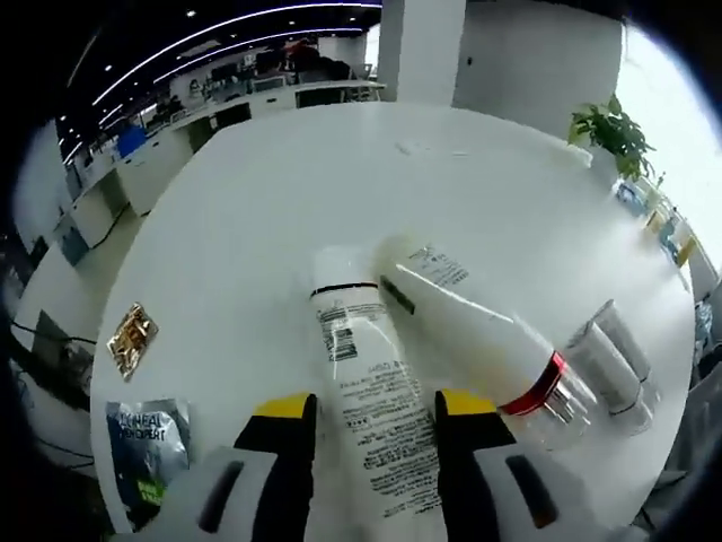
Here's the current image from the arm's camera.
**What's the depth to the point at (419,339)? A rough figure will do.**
approximately 5 inches

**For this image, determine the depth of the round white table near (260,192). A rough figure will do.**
approximately 10 inches

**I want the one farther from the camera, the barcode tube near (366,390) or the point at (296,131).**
the point at (296,131)

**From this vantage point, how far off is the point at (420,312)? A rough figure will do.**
approximately 5 inches

